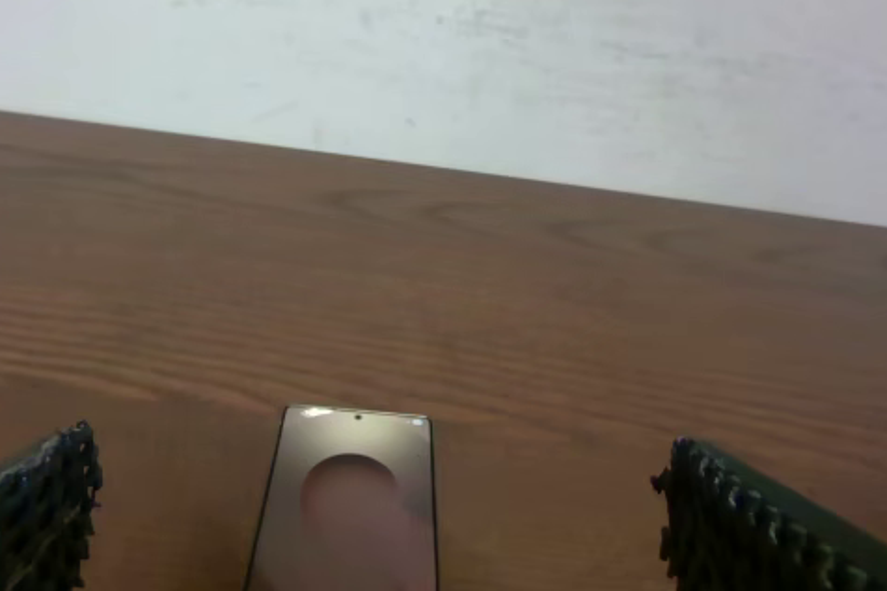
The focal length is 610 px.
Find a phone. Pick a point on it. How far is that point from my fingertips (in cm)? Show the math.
Where the fingertips would meet: pixel (387, 470), depth: about 9.5 cm
Phone: pixel (345, 526), depth: about 26.9 cm
Forward = object depth - fingertip depth = 26.9 - 9.5 = 17.4 cm
Right of the fingertips: about -2.1 cm
Down from the fingertips: about 8.7 cm
Total distance = sqrt(forward^2 + right^2 + down^2) = sqrt(17.4^2 + (-2.1)^2 + 8.7^2) = 19.6 cm
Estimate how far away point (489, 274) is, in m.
0.46
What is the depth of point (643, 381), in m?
0.38
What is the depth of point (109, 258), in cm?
41.6
